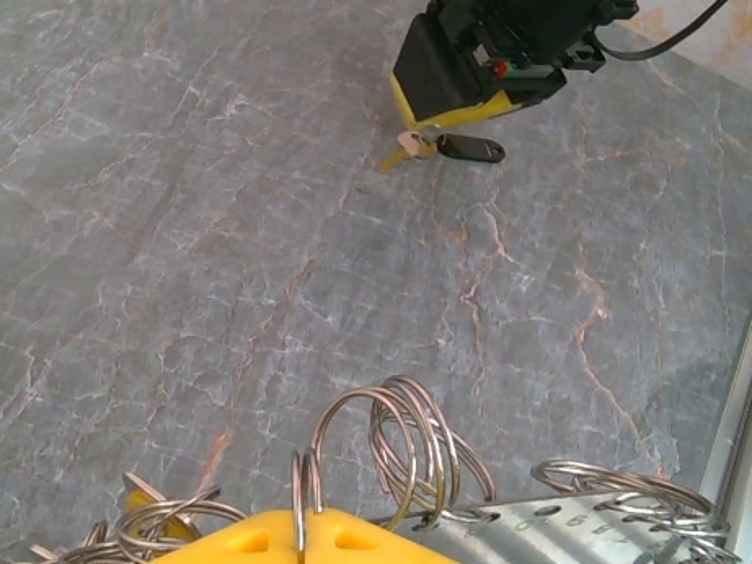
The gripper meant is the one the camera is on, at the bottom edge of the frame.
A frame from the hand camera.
Question: I need the distance from the fingertips to the small tan key near [415, 147].
Answer: 0.357 metres.

